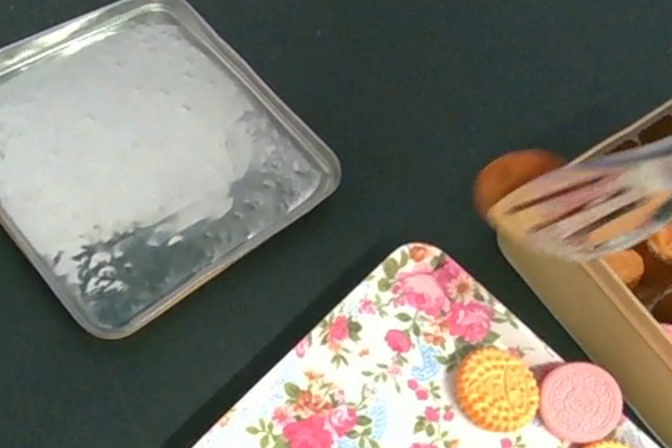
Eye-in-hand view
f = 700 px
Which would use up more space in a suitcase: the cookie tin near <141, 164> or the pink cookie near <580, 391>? The cookie tin.
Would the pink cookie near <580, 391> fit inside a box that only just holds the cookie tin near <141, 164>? Yes.
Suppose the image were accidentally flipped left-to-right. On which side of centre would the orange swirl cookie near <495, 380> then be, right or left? Left.
